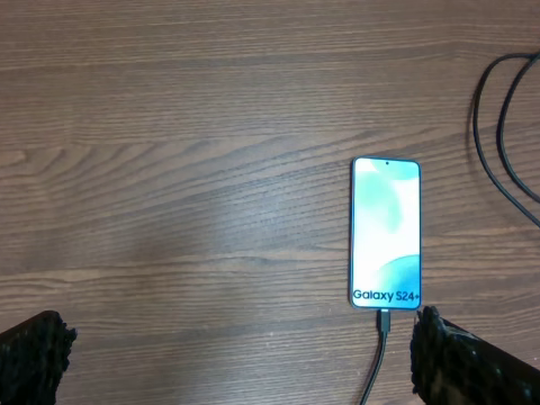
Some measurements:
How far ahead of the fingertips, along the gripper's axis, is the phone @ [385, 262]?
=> About 24.3cm.
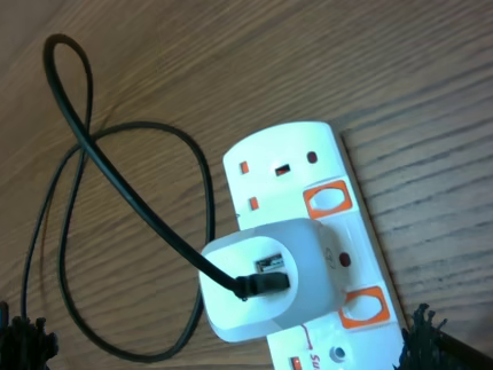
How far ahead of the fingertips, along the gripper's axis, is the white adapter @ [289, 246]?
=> About 6.6cm.
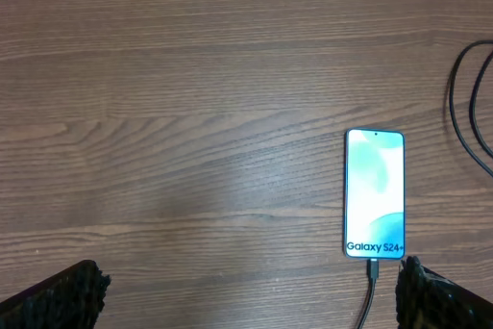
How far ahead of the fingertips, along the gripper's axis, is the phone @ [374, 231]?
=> About 23.5cm.
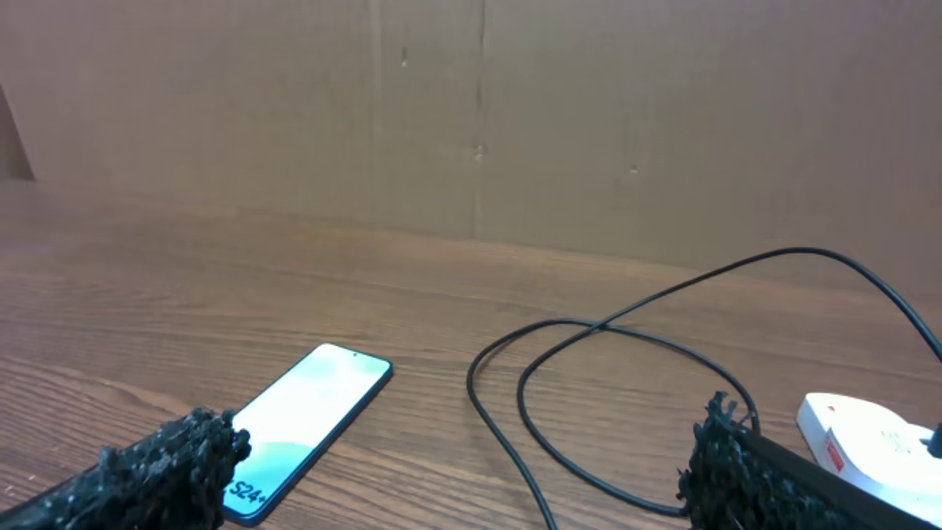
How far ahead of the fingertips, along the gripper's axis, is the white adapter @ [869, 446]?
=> About 13.0cm.
